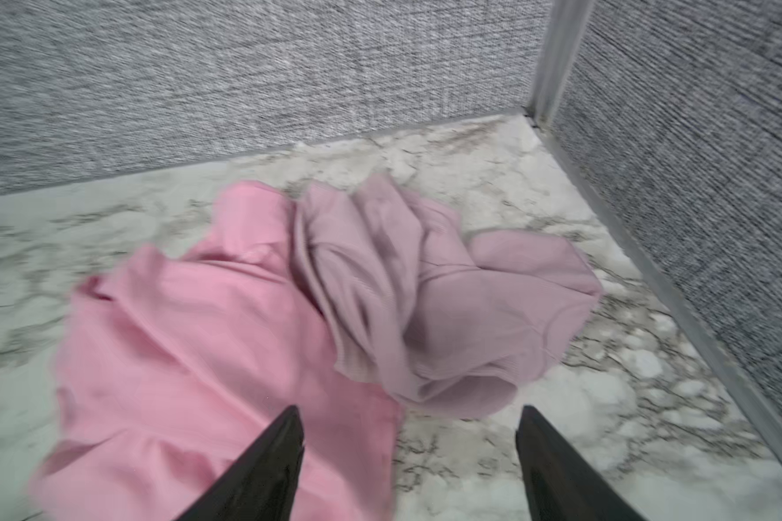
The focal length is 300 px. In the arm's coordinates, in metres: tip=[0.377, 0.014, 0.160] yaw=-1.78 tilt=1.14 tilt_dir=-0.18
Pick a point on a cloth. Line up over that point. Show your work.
Cloth: pixel (455, 321)
Spot straight below the gripper: (419, 468)
Error right in the picture ≈ 0.027 m
Error up in the picture ≈ 0.075 m
Picture right, in the arm's axes = (cos(yaw), sin(yaw)) = (cos(-1.78), sin(-1.78)) = (-0.208, -0.978)
Picture up, in the arm's axes = (-sin(yaw), cos(yaw)) = (0.978, -0.208)
Move = error right × picture right + error up × picture up = 0.027 × (-0.208, -0.978) + 0.075 × (0.978, -0.208) = (0.068, -0.042) m
Goal = tip + move = (0.377, 0.014) + (0.068, -0.042) = (0.445, -0.028) m
Length of the move = √(0.068² + (-0.042)²) = 0.080 m
Lined up before moving (within 0.02 m)? 0.080 ≥ 0.02, so no
